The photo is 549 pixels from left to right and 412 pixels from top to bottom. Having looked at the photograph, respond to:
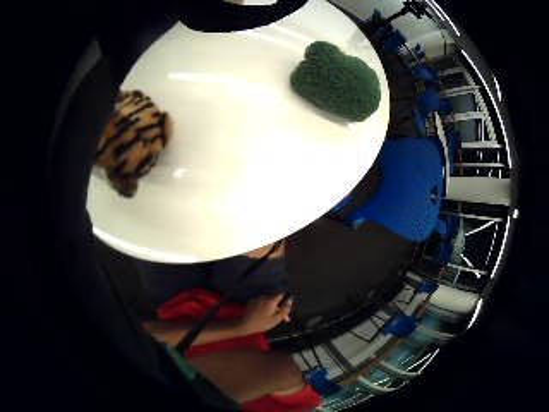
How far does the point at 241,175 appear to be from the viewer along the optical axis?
155 mm

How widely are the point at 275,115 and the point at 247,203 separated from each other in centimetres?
12.4

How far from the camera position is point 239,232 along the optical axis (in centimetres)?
16.5

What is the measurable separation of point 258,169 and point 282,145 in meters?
0.046

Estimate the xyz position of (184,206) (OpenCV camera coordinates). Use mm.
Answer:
(-117, 11, 138)

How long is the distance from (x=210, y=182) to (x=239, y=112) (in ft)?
0.316

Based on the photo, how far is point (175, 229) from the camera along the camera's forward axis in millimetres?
137

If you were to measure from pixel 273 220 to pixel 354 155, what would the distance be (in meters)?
0.182

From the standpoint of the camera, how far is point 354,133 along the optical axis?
204 millimetres

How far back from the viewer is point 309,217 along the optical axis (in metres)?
0.193

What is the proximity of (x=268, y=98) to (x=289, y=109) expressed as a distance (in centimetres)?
3.3

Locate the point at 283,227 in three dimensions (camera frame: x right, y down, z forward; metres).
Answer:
(0.007, 0.042, 0.182)

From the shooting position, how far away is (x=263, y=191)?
0.166 meters

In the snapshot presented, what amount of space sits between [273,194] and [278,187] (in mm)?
11

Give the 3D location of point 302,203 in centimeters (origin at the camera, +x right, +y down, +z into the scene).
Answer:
(3.5, 0.8, 18.6)

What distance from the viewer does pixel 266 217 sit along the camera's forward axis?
17.3 centimetres

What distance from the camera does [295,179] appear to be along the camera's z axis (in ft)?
0.584

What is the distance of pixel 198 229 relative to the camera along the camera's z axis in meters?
0.147
